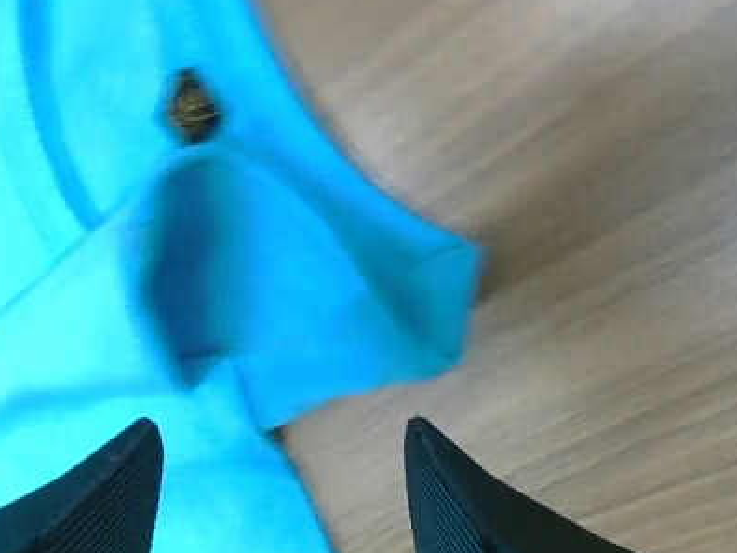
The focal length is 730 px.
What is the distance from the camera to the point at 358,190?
188mm

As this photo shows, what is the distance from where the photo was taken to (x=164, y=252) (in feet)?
0.633

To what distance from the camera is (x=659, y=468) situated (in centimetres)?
18.4

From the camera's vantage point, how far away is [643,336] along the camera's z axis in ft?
0.581

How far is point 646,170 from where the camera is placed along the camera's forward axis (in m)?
0.168

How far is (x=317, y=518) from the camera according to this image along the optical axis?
0.221m

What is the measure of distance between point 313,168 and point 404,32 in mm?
39

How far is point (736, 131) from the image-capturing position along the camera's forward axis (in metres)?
0.161

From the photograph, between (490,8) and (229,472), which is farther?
(229,472)

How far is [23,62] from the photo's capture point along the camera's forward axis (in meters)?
0.208

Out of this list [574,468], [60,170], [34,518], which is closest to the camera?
[34,518]

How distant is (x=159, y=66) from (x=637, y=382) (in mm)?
146

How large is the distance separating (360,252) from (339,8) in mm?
59

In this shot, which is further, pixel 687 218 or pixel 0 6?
pixel 0 6

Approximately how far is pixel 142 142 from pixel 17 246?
62 mm

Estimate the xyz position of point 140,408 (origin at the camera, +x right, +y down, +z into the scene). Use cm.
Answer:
(-7.2, 4.2, 22.3)

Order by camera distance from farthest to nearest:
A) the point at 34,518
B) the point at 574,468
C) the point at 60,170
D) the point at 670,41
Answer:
the point at 60,170 > the point at 574,468 > the point at 670,41 > the point at 34,518

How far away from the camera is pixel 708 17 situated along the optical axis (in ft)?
0.516

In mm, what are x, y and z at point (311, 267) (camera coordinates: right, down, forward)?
(-15, -2, 193)

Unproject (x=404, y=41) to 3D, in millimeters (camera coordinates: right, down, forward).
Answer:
(8, -54, 176)

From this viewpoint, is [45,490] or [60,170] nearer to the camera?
[45,490]

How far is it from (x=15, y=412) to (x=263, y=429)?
88 millimetres
